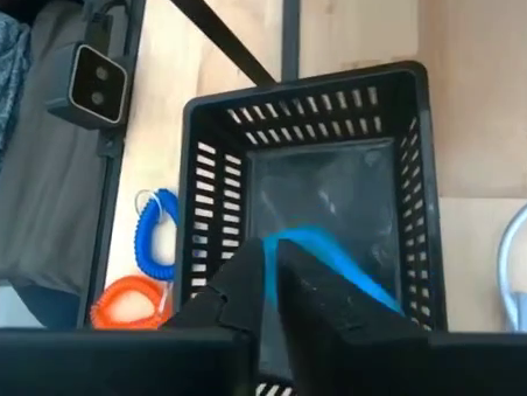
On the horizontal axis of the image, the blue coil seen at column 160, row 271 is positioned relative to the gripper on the left.
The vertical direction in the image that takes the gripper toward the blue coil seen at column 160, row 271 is down.
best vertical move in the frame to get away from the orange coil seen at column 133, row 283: up
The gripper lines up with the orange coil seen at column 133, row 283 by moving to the left.
